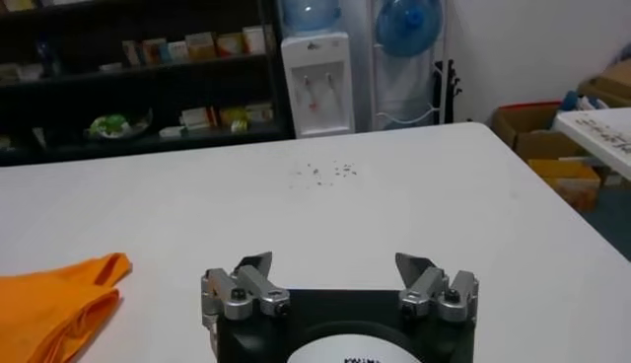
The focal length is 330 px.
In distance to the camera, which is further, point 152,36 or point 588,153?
point 152,36

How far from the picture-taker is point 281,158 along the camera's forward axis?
642 mm

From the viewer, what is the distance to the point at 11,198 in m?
0.641

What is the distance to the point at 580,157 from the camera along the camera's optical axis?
1593 millimetres

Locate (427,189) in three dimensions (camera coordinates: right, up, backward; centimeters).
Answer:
(16.5, -0.5, -49.1)

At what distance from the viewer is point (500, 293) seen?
32.4 centimetres

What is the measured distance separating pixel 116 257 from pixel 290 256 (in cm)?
23.1

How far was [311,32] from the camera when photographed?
1.489 metres

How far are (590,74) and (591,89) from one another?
0.136 meters

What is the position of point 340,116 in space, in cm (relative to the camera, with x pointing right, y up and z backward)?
(11.0, 34.7, -161.7)

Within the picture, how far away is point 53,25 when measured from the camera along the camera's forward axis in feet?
5.751

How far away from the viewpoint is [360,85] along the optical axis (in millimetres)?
1862

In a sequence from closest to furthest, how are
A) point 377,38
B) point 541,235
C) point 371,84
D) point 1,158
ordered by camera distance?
point 541,235
point 377,38
point 371,84
point 1,158

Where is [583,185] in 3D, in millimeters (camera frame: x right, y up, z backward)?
(1253, 4, -1519)

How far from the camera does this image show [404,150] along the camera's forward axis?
0.603m

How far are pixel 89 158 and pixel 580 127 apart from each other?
2.182 meters

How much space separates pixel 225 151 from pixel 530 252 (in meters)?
0.578

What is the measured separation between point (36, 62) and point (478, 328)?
8.167 ft

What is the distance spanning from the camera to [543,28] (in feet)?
5.610

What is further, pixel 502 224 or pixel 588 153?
pixel 588 153

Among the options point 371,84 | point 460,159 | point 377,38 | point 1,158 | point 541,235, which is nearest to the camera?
point 541,235

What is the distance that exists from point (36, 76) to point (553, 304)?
242.3 cm

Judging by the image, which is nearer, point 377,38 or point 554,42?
point 377,38
